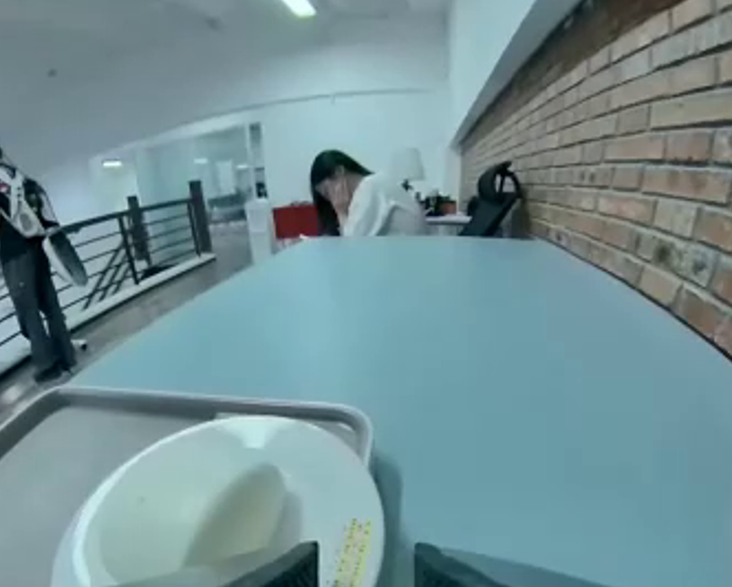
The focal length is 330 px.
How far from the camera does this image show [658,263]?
496 millimetres

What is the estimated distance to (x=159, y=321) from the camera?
1.584ft

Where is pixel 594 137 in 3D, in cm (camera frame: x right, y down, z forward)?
(56.0, -41.9, 75.3)

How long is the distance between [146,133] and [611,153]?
5.447 metres

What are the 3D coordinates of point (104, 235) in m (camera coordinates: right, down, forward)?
(-3.094, -0.857, 3.538)

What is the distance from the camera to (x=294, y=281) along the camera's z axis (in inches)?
25.21

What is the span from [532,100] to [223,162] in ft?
13.882

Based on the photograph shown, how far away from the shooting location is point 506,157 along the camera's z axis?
1.718m

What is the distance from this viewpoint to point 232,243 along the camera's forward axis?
4820 millimetres

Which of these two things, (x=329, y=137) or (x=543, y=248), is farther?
(x=329, y=137)

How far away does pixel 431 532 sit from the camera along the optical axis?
0.145 meters

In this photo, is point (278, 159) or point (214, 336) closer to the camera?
point (214, 336)

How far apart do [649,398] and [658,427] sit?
45 millimetres

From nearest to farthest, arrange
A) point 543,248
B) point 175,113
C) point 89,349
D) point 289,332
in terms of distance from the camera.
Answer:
point 289,332 < point 543,248 < point 89,349 < point 175,113

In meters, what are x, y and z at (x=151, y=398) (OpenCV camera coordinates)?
(-0.174, 0.076, 0.233)

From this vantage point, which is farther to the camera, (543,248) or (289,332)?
(543,248)

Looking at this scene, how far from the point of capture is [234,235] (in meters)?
4.794

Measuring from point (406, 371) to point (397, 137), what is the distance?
4.303m

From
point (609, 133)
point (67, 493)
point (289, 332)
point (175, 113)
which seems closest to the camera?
point (67, 493)

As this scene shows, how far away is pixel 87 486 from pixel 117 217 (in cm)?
463.7

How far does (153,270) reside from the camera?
407.9cm

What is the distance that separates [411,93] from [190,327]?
4338 millimetres

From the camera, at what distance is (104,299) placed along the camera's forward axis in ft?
11.125
